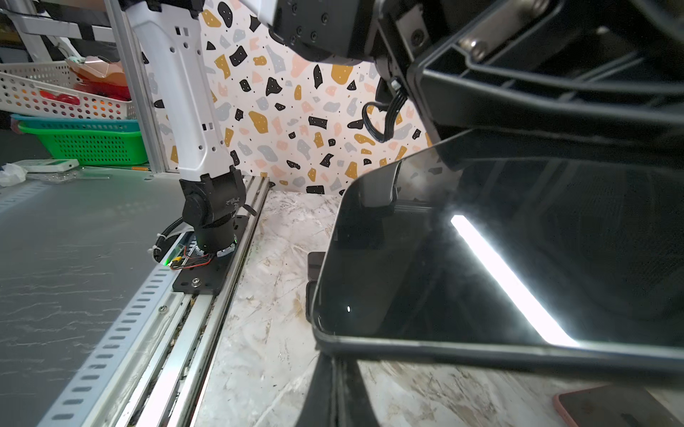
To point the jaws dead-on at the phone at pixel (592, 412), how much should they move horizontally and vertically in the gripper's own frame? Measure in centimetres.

It's 32.0 centimetres right and 25.6 centimetres down.

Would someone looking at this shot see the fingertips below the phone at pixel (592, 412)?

No.

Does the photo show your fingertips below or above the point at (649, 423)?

The fingertips appear above the point at (649, 423) in the photo.

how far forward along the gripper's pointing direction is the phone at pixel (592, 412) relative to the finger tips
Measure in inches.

Roughly 3.8 inches.

